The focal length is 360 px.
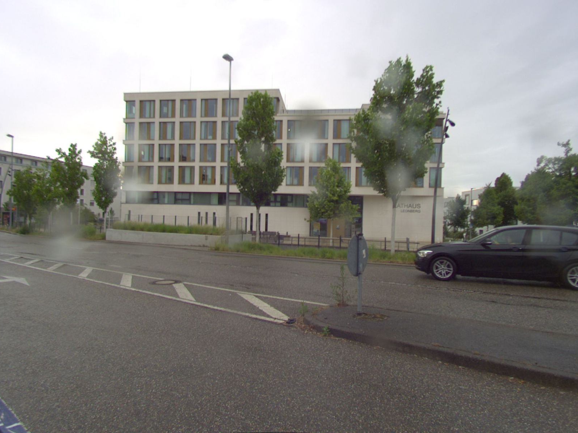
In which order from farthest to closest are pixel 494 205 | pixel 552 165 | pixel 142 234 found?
pixel 552 165
pixel 494 205
pixel 142 234

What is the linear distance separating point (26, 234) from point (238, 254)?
25.5 meters

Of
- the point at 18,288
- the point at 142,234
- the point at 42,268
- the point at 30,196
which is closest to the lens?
the point at 18,288

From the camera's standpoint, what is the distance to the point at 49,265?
468 inches

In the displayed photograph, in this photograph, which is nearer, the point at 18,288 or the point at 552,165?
the point at 18,288

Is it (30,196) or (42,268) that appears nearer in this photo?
(42,268)

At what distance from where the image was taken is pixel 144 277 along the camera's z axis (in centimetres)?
960

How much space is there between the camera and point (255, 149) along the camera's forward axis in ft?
57.9

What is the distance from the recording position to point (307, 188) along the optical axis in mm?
51257

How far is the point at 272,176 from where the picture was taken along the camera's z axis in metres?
18.5

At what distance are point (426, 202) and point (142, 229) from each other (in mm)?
39656

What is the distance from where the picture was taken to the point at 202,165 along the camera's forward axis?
5272cm

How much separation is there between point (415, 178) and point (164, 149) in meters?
46.3

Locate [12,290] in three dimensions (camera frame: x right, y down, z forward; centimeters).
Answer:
(-598, 156, 748)

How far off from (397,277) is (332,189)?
18.5 meters

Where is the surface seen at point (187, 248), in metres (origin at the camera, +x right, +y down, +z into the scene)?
(-5.51, 1.67, 19.23)

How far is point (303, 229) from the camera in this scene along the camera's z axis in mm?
53692

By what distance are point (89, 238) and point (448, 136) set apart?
2450cm

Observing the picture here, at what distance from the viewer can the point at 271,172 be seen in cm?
1793

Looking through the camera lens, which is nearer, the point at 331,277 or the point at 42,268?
the point at 331,277

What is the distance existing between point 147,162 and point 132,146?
11.3ft

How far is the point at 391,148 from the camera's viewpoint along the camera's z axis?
1445 centimetres

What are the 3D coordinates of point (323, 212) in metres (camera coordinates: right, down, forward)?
(2.63, -0.32, 27.90)
